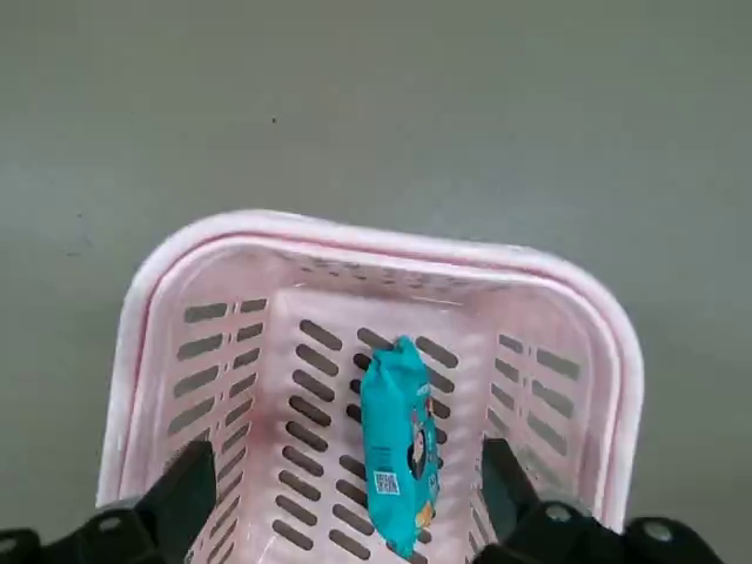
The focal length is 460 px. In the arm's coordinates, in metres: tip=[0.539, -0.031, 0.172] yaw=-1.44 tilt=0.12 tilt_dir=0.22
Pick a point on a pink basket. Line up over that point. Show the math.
Pink basket: at (256, 311)
Spot straight below the gripper: (366, 375)
Gap right in the image: about -0.068 m
Gap up in the image: about 0.039 m
Image right, in the arm's axes = (cos(yaw), sin(yaw)) = (cos(-1.44), sin(-1.44)) = (0.130, -0.991)
Image up, in the arm's axes = (-sin(yaw), cos(yaw)) = (0.991, 0.130)
Move = gap right * image right + gap up * image up = -0.068 * (0.130, -0.991) + 0.039 * (0.991, 0.130) = (0.030, 0.072) m
Target = tip + move = (0.539, -0.031) + (0.030, 0.072) = (0.569, 0.041) m
Distance to move = sqrt(0.030^2 + 0.072^2) = 0.078 m
Lined up already (within 0.02 m)? 0.078 >= 0.02, so no
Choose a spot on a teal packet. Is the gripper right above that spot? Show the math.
Teal packet: at (395, 390)
Spot straight below the gripper: (366, 375)
Gap right in the image: about 0.017 m
Gap up in the image: about -0.008 m
Image right, in the arm's axes = (cos(yaw), sin(yaw)) = (cos(-1.44), sin(-1.44)) = (0.130, -0.991)
Image up, in the arm's axes = (-sin(yaw), cos(yaw)) = (0.991, 0.130)
Move = gap right * image right + gap up * image up = 0.017 * (0.130, -0.991) + (-0.008) * (0.991, 0.130) = (-0.006, -0.018) m
Target = tip + move = (0.539, -0.031) + (-0.006, -0.018) = (0.533, -0.049) m
Distance to move = sqrt((-0.006)^2 + (-0.018)^2) = 0.019 m
Lined up (within 0.02 m)? 0.019 < 0.02, so yes
